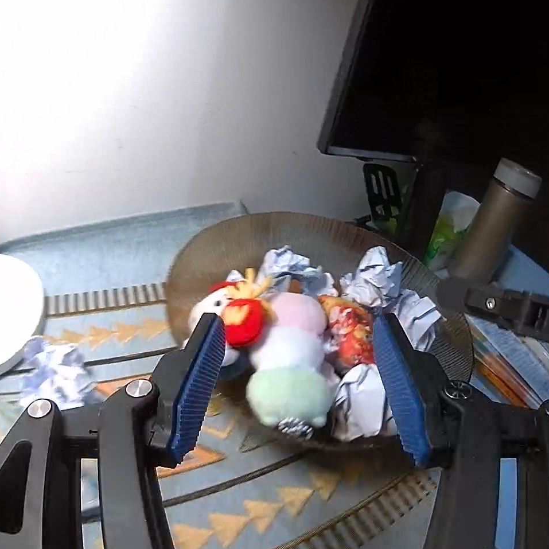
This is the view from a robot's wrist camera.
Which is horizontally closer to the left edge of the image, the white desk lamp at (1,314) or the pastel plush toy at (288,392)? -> the white desk lamp
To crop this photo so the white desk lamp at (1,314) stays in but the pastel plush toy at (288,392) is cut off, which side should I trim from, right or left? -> right
